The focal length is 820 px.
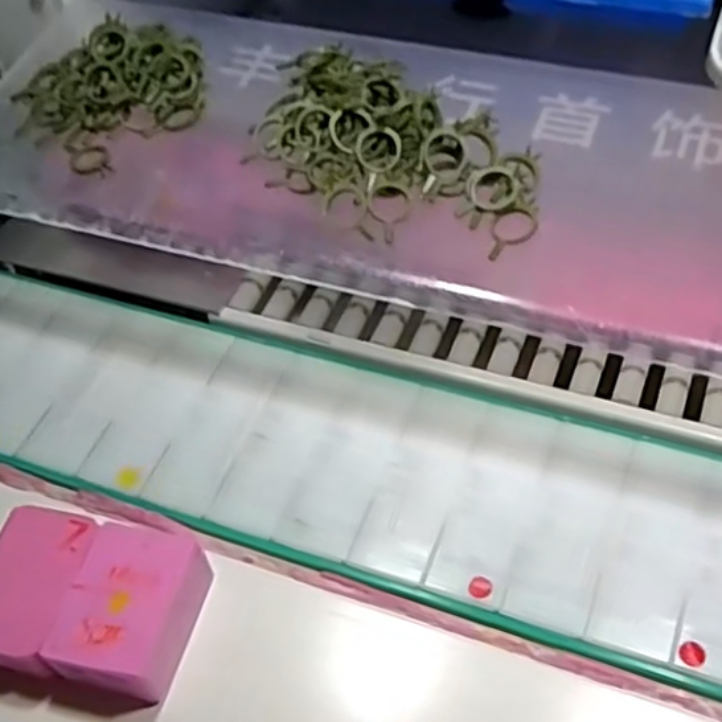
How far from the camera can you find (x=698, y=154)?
0.40 meters

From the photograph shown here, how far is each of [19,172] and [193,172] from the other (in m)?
0.09

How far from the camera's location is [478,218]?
1.247ft

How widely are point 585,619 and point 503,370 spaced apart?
0.16 m

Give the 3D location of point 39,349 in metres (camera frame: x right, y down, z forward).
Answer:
(-0.186, -0.004, 0.488)

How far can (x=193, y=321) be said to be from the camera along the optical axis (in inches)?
19.45

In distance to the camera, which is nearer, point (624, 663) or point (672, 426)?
point (624, 663)

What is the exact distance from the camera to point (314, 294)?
504 millimetres

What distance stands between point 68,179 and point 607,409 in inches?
11.78

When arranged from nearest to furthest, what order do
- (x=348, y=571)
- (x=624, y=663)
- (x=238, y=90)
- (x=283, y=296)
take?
(x=624, y=663), (x=348, y=571), (x=238, y=90), (x=283, y=296)

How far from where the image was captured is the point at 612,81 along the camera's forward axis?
1.432ft

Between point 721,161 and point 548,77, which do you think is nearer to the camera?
point 721,161

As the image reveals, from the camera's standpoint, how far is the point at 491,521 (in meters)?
0.38

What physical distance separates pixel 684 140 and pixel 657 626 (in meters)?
0.23

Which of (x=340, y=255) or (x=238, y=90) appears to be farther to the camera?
(x=238, y=90)

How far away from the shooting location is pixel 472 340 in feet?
1.55

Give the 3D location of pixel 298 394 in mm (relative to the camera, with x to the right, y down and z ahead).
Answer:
(-34, 20, 446)

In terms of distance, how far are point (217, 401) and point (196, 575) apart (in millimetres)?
108

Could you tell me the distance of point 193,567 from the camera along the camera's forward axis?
366 millimetres

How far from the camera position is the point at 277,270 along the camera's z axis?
0.38m

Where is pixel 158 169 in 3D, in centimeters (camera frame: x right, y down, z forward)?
(-10.0, -9.2, 42.9)

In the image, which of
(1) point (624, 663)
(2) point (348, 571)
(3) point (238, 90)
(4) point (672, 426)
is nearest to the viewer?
(1) point (624, 663)

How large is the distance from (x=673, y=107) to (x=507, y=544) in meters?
0.23
